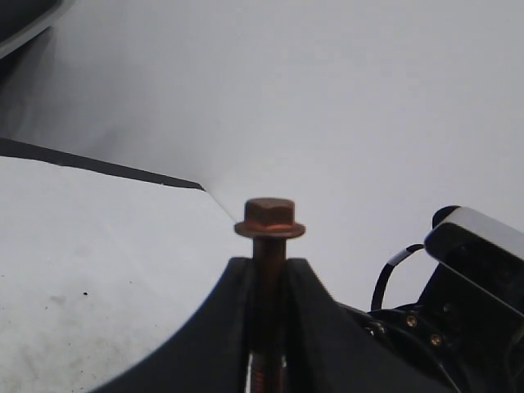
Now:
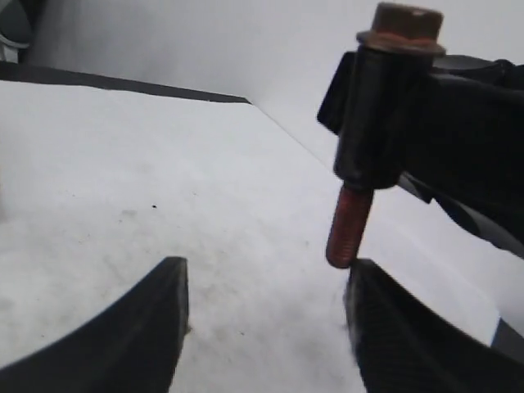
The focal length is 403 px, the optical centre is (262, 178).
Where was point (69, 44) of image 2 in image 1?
[31, 108]
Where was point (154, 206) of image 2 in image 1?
[85, 293]
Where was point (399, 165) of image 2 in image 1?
moved
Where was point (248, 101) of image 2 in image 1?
[201, 187]
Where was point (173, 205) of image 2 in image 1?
[105, 293]
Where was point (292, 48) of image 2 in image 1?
[248, 146]
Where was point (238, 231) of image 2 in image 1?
[169, 326]
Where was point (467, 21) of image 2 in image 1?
[399, 148]
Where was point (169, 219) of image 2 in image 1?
[99, 308]
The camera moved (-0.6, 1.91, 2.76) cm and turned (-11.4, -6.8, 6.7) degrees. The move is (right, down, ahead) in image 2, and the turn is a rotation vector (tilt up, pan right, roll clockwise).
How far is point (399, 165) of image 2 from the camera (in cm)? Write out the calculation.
In image 1: it moved, so can't triangulate
Estimated depth: about 9.9 cm
